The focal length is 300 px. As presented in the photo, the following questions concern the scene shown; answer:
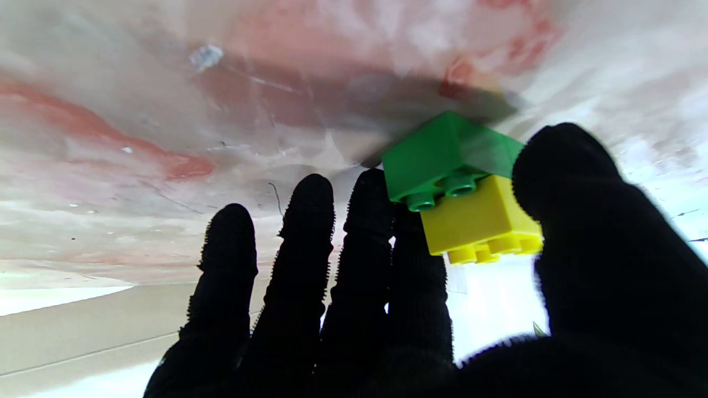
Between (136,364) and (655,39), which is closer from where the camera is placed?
(655,39)

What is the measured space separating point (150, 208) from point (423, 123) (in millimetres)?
134

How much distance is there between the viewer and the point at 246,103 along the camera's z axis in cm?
8.4

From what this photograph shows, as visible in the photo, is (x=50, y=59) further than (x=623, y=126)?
No

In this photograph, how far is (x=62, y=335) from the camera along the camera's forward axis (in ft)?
1.08

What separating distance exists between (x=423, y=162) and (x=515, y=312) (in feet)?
2.61

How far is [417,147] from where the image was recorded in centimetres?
10.0

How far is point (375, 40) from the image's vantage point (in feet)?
0.23

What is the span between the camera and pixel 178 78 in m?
0.07

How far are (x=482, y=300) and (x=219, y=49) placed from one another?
0.76 metres

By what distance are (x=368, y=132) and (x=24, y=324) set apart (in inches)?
17.54

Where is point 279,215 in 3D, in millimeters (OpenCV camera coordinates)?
(-38, 10, 178)

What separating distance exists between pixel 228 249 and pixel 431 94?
0.09 meters

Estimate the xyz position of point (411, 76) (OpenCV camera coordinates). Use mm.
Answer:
(18, -32, 81)

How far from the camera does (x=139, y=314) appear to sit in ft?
1.21

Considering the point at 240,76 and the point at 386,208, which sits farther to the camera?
the point at 386,208

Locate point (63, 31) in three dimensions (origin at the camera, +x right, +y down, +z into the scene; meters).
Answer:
(-0.056, -0.033, 0.059)

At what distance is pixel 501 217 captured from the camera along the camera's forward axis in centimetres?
8.9

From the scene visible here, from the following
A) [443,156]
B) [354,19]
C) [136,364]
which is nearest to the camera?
[354,19]

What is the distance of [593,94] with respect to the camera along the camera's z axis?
0.10 meters

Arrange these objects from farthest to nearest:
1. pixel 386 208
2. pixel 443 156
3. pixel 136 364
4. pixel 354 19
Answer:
pixel 136 364
pixel 386 208
pixel 443 156
pixel 354 19

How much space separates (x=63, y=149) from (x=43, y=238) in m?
0.12
